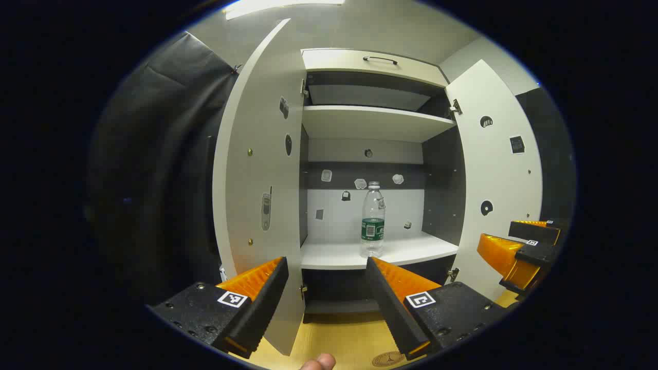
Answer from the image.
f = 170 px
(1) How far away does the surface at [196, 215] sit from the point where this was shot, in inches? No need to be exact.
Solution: Maybe 20 in.
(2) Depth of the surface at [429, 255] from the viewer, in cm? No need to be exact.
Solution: Estimated at 36 cm.
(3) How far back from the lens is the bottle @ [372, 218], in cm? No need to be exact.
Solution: 39 cm or so.
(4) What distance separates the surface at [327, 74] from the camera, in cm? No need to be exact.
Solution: 39 cm or so.
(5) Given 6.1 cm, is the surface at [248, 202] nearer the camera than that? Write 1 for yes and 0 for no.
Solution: 0
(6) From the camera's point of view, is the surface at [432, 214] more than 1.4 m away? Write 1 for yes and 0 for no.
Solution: 0
